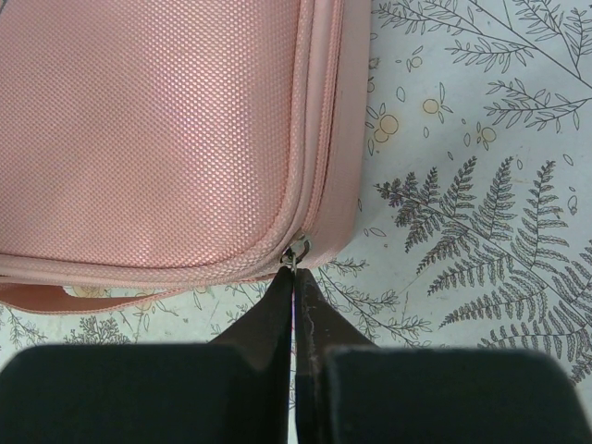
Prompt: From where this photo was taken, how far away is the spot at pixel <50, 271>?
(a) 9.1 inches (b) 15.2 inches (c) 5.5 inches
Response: (c) 5.5 inches

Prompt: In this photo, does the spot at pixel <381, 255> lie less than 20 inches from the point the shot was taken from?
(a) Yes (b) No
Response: (a) Yes

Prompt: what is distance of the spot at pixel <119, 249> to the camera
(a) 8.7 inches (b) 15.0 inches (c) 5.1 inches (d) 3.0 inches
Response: (c) 5.1 inches

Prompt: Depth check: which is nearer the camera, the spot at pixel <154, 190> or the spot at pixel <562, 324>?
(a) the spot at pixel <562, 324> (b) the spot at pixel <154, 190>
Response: (b) the spot at pixel <154, 190>

